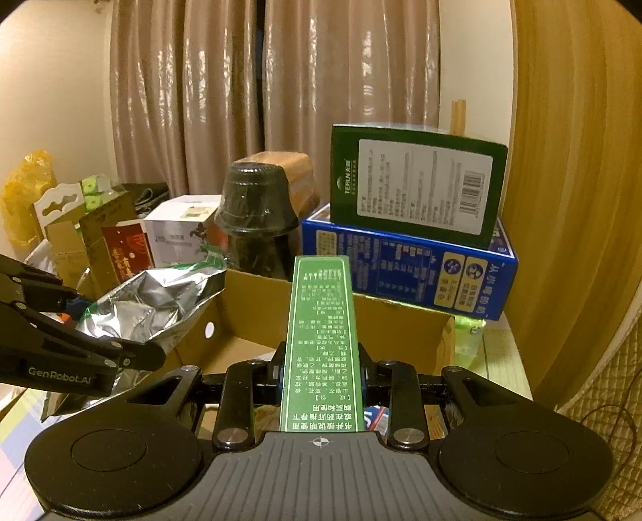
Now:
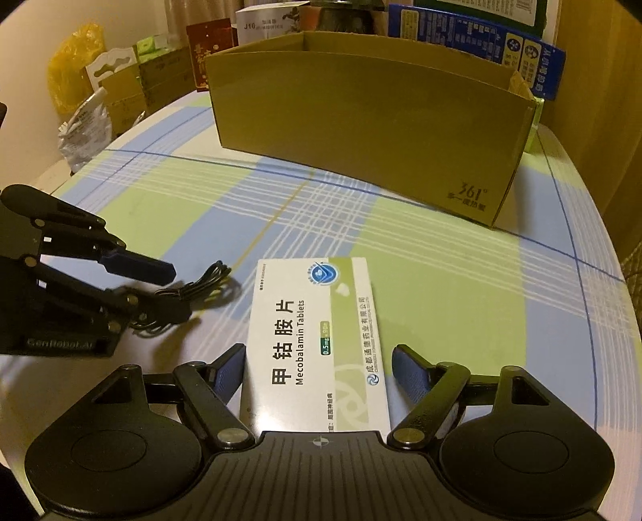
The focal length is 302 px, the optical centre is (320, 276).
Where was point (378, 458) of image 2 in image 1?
on the gripper
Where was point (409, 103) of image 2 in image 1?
hidden
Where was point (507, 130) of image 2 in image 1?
hidden
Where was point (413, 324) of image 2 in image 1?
out of view
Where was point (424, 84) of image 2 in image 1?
hidden
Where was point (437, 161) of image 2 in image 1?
hidden
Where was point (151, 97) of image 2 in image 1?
[94, 255]
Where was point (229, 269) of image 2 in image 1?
out of view
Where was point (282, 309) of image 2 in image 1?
out of view
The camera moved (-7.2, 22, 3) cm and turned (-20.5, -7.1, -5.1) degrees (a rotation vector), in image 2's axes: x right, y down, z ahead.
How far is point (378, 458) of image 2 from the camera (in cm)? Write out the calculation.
Match in image 1: it moves with the camera, so can't triangulate
Depth by eye ≈ 5.2 cm
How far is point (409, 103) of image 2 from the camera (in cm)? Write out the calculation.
Match in image 1: hidden, so can't triangulate
Depth by eye ≈ 20.5 cm
